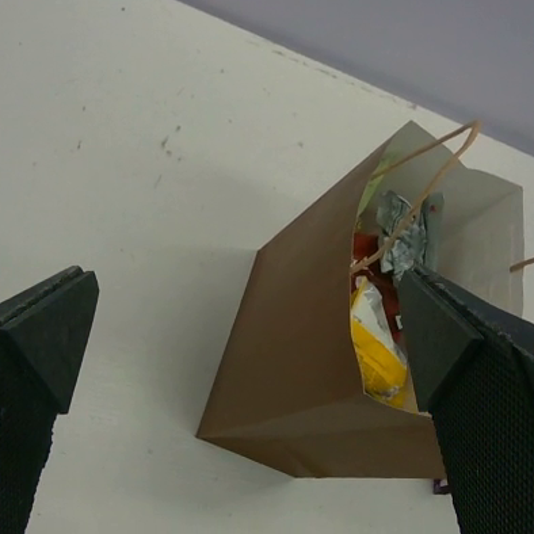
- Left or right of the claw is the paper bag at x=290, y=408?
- right
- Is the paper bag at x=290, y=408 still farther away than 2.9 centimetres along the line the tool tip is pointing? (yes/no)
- yes
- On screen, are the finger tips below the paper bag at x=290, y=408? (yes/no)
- no
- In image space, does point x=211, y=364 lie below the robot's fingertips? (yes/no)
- yes
